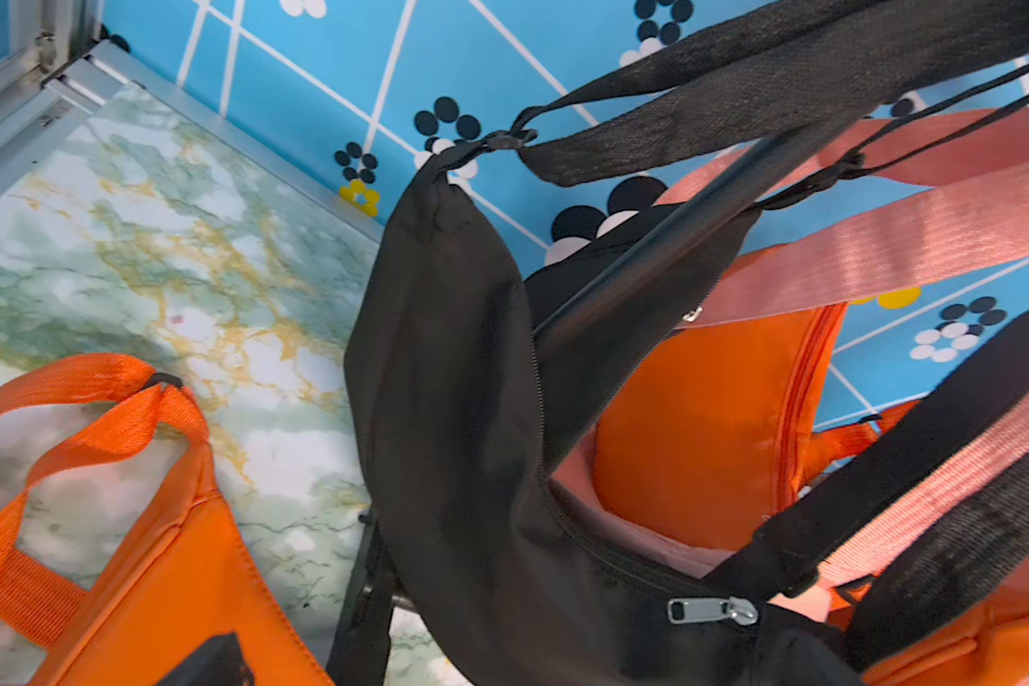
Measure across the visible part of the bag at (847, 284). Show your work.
Actual size ≈ 20.0 cm
Edge pixels: (728, 23), (989, 595)
Size in pixels = √((989 − 728)² + (595 − 23)²) = 629 px
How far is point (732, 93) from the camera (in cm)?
17.7
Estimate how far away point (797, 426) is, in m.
0.436
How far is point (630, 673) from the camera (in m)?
0.247
